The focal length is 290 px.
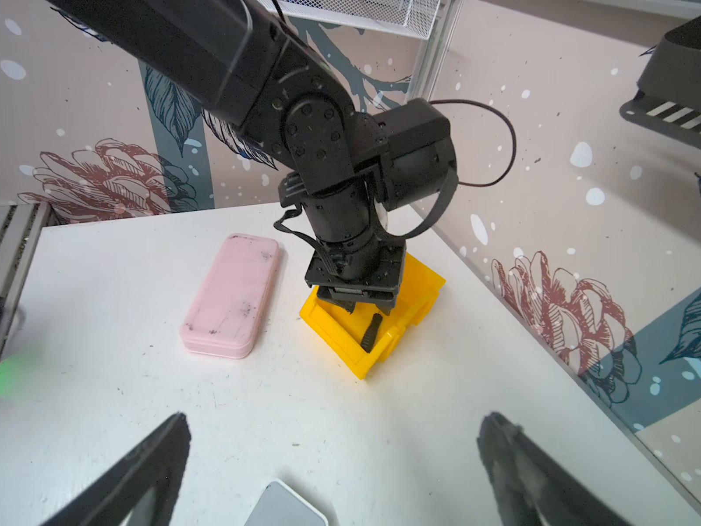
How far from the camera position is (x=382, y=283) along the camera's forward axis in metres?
0.290

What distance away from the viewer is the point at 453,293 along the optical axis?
0.543m

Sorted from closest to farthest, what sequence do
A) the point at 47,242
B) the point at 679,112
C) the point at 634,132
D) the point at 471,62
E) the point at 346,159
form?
the point at 346,159 < the point at 679,112 < the point at 634,132 < the point at 47,242 < the point at 471,62

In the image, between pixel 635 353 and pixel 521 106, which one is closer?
pixel 635 353

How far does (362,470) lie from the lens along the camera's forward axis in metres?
0.323

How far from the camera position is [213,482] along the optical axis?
11.29 inches

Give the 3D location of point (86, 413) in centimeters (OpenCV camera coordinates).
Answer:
(-28.1, 15.0, 30.1)

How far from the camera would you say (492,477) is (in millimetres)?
91

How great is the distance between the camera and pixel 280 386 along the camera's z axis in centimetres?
36.5

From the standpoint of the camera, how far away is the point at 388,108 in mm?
680

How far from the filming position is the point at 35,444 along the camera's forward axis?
0.275 meters

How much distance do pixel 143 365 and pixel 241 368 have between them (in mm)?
114

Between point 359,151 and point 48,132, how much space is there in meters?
0.552

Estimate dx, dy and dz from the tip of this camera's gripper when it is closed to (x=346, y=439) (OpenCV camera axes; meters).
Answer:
(0.001, 0.140, 0.246)

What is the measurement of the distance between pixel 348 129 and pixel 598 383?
545mm

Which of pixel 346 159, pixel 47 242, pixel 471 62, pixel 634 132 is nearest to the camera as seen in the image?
pixel 346 159

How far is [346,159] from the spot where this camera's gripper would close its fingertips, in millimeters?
152

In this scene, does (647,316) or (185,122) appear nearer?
(647,316)

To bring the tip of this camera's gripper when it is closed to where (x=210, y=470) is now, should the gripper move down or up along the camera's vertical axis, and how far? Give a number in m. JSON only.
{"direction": "down", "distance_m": 0.147}

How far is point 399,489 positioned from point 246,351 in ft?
0.747

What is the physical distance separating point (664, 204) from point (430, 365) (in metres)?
0.354

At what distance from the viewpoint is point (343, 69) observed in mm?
581

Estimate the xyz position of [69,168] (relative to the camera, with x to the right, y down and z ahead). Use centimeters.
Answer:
(-48.5, -15.2, 48.1)

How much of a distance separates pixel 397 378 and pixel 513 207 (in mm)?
370

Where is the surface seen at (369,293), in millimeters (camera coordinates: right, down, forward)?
(18, 29, 301)

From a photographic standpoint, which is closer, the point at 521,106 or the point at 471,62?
the point at 521,106

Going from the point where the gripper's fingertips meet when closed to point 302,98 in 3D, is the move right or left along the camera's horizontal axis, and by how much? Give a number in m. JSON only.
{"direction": "left", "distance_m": 0.022}
